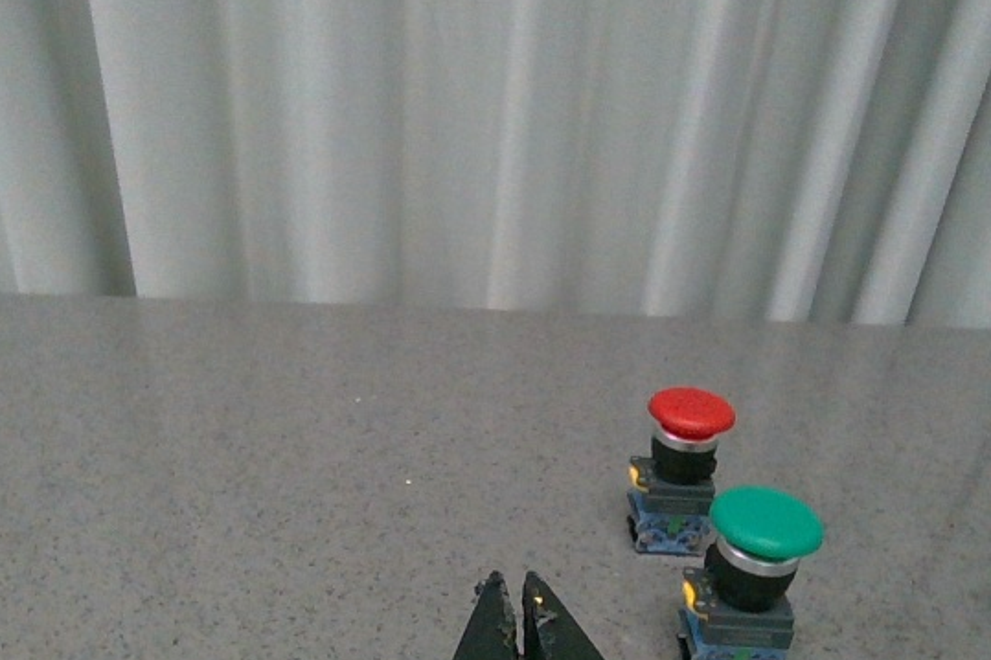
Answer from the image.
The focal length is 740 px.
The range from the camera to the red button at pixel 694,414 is 0.33 m.
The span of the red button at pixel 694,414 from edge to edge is 0.04 m.
